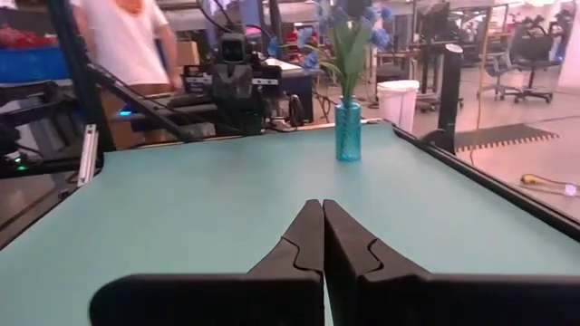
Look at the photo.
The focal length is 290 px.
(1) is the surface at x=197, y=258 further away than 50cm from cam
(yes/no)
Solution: no
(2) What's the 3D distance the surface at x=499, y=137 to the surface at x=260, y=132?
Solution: 303.2cm
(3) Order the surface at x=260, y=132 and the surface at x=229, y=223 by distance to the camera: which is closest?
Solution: the surface at x=229, y=223
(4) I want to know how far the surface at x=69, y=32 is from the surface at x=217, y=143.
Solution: 37.2cm
